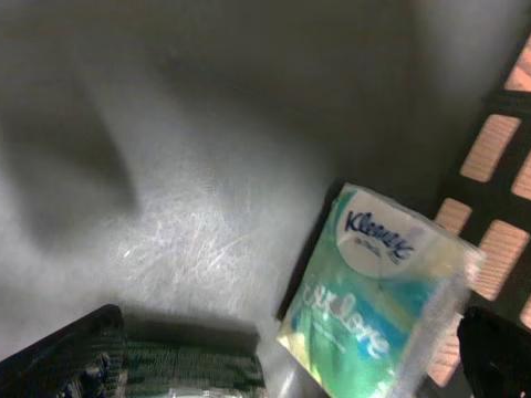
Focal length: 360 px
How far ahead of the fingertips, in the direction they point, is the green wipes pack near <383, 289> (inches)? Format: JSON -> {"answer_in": 0.9}
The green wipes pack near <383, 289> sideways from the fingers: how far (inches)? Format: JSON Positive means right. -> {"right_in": 1.3}
